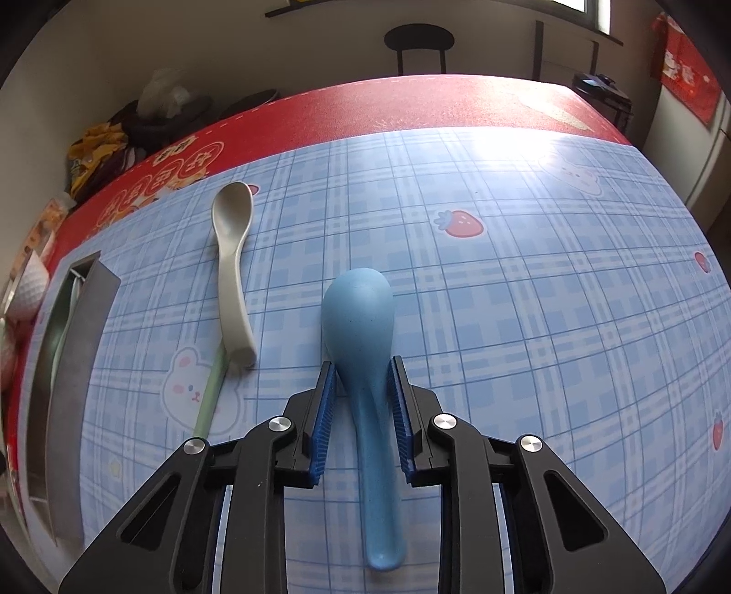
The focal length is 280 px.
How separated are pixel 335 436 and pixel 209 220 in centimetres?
20.2

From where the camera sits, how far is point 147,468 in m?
0.12

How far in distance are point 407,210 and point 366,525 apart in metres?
0.18

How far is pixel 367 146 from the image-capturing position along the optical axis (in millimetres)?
223

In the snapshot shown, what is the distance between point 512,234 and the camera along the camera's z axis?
15.3cm

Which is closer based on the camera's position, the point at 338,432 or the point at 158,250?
the point at 338,432

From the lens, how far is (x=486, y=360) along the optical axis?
12.2 cm

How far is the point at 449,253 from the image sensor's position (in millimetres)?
154

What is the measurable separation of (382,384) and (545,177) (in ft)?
0.67

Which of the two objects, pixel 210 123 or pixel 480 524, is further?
pixel 210 123

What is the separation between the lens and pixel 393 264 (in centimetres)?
15.7

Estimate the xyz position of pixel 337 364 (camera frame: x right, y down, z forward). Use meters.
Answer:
(-0.010, 0.027, 0.121)

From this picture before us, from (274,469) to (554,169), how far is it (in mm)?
271

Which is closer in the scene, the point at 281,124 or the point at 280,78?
the point at 281,124

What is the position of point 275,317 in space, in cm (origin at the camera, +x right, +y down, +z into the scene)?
(-4.8, 0.8, 15.3)

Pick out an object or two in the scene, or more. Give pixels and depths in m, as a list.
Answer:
- green chopstick (210, 389): 0.136 m
- beige spoon (231, 261): 0.156 m
- blue spoon (366, 338): 0.116 m
- desk (548, 297): 0.130 m

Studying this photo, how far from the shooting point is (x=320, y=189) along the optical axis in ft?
0.66

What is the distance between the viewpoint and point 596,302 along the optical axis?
122mm
